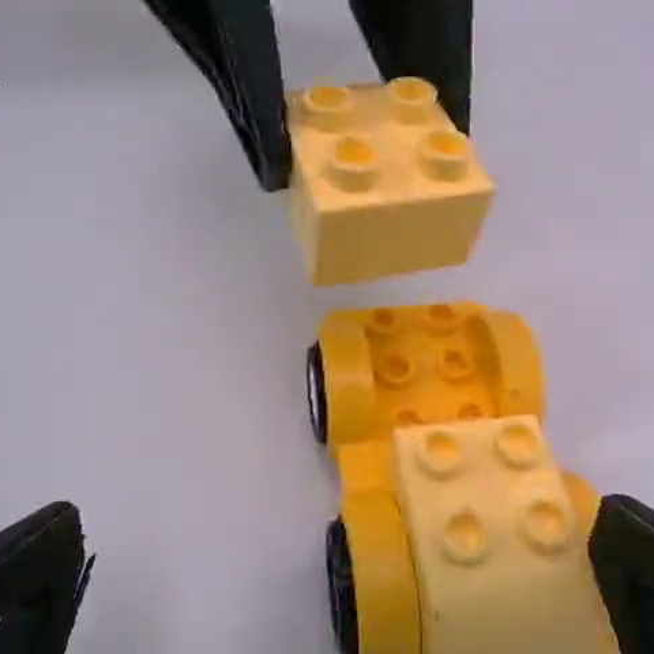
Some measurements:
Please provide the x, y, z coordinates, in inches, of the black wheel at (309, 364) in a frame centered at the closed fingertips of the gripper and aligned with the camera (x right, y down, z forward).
-0.3, -1.0, 2.0

